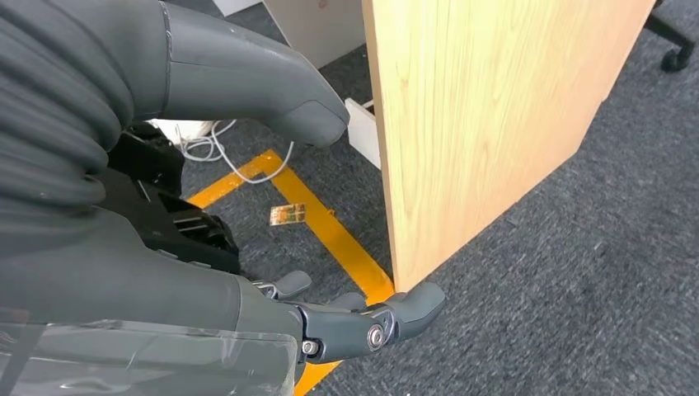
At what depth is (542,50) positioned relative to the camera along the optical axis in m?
0.466

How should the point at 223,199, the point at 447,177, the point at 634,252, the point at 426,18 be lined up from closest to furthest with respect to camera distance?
the point at 426,18
the point at 447,177
the point at 634,252
the point at 223,199

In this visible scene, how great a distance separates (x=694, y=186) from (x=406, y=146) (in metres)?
0.786

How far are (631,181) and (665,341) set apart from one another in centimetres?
36.3

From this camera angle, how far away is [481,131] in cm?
49.5

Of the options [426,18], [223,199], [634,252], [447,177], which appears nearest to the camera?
[426,18]

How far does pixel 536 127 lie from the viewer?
23.92 inches

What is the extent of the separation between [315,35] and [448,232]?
0.802 m

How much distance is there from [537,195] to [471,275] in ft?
0.861

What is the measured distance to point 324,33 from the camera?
1.129m

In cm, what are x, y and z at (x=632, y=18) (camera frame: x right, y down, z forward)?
(47.2, -30.7, 58.5)

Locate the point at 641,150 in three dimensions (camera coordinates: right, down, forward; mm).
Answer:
(713, -128, 854)

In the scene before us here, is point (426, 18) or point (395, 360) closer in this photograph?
point (426, 18)

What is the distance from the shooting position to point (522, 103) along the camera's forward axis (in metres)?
0.520

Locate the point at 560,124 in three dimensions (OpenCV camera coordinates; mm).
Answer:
(404, -149, 672)

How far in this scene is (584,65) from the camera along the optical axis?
1.887ft

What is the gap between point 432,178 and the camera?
0.489 m

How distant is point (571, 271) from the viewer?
696 millimetres

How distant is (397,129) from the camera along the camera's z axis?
1.235ft

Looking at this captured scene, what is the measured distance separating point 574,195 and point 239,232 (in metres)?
0.787

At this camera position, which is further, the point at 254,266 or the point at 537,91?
the point at 254,266

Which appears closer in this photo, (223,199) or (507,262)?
(507,262)

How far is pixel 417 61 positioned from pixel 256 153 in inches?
29.94
